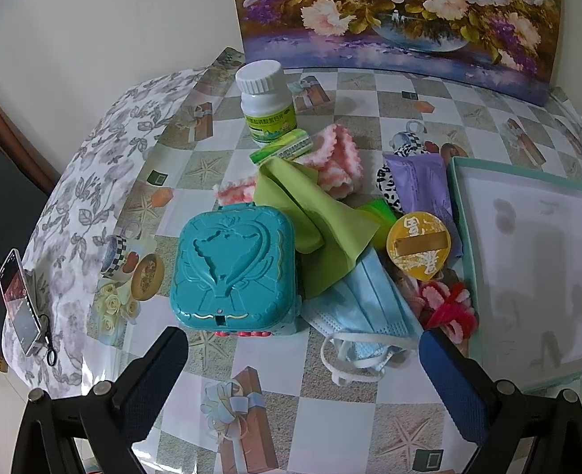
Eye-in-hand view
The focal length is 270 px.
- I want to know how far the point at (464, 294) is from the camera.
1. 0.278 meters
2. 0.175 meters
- 2
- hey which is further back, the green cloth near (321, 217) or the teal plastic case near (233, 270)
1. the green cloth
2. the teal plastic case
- 1
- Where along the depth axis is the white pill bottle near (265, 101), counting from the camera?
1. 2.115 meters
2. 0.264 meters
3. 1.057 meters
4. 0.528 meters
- 2
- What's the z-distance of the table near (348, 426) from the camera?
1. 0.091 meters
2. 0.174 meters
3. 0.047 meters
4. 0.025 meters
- 2
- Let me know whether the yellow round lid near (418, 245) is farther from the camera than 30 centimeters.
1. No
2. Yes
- 1
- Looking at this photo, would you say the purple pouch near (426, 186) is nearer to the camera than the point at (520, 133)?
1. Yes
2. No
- 1
